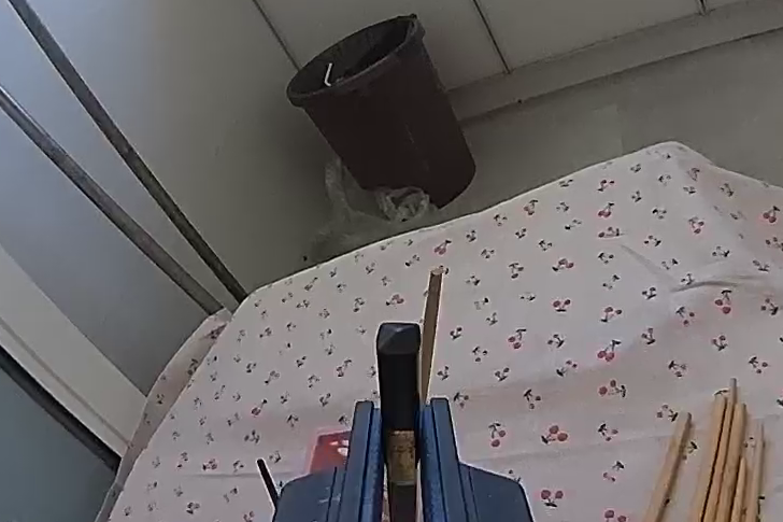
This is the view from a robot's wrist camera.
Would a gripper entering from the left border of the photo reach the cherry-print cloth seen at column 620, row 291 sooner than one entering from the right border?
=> no
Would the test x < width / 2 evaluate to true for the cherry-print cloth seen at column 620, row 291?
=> no
